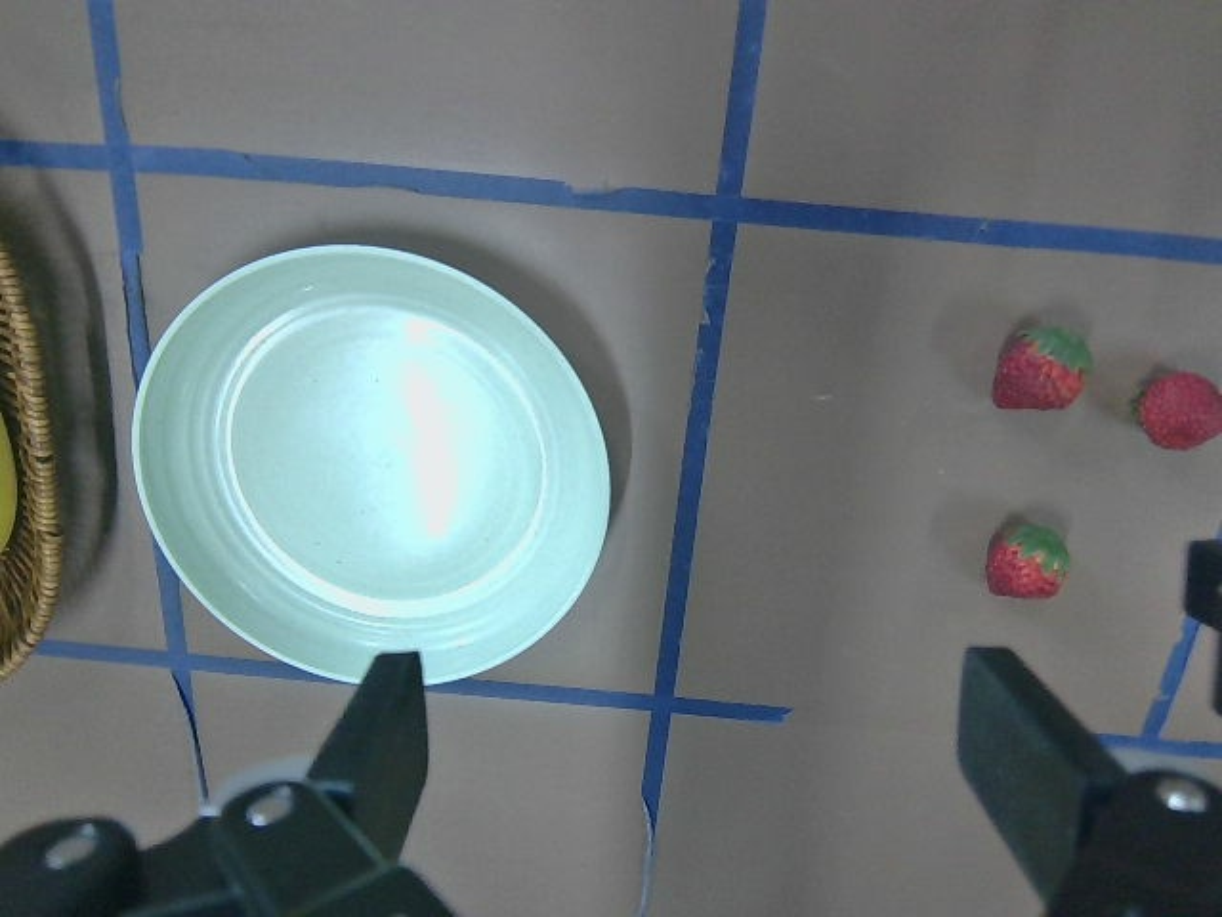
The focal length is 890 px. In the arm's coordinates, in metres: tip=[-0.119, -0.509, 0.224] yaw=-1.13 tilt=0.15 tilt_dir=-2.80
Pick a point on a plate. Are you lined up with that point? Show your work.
Plate: pixel (371, 449)
Spot straight below the gripper: (672, 361)
Gap right in the image ≈ -0.130 m
Gap up in the image ≈ -0.036 m
Image right, in the arm's axes = (cos(yaw), sin(yaw)) = (cos(-1.13), sin(-1.13)) = (0.427, -0.904)
Image up, in the arm's axes = (-sin(yaw), cos(yaw)) = (0.904, 0.427)
Move = gap right · image right + gap up · image up = -0.130 · (0.427, -0.904) + (-0.036) · (0.904, 0.427) = (-0.088, 0.102) m
Target = tip + move = (-0.119, -0.509) + (-0.088, 0.102) = (-0.207, -0.407) m
Length of the move = √((-0.088)² + 0.102²) = 0.135 m
Lined up (within 0.02 m)? 0.135 ≥ 0.02, so no
